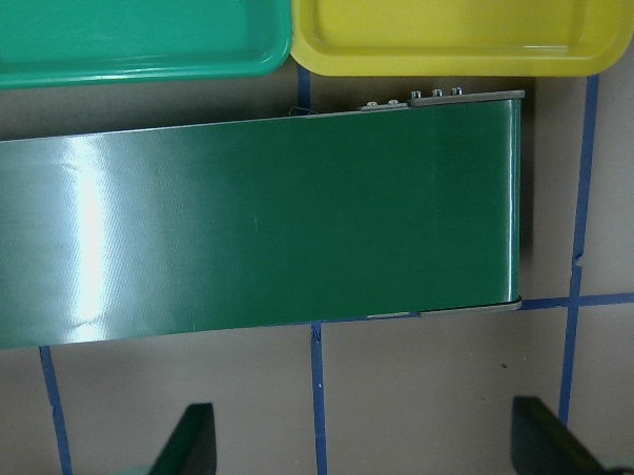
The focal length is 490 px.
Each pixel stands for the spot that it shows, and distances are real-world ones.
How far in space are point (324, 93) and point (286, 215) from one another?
114 mm

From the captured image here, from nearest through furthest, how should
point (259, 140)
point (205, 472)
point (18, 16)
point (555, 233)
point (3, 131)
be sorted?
point (205, 472)
point (259, 140)
point (18, 16)
point (3, 131)
point (555, 233)

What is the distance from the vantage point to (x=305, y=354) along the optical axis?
1.488 ft

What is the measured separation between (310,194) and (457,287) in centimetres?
13.1

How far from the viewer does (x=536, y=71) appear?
364 mm

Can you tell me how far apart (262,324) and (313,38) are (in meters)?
0.221

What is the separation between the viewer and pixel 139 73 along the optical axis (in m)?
0.359

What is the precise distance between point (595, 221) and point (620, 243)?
34mm

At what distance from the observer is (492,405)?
1.557ft

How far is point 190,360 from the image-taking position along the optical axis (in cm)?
45.3

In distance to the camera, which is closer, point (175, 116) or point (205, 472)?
point (205, 472)

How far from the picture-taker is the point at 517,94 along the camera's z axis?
1.086 ft

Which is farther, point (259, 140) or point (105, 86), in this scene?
point (105, 86)

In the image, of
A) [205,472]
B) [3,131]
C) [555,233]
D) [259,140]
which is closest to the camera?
[205,472]

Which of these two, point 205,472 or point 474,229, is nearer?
point 205,472

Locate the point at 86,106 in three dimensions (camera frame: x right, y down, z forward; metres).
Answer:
(-0.184, -0.105, 0.391)

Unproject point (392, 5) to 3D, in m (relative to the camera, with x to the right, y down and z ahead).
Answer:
(0.059, -0.180, 0.374)

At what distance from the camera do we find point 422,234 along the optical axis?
355 millimetres

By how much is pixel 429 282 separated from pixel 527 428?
0.763ft

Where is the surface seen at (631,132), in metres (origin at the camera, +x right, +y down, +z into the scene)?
(0.268, -0.089, 0.406)

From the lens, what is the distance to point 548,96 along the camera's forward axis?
1.300 ft

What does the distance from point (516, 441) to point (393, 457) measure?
0.381 m

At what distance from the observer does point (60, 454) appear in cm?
47.7
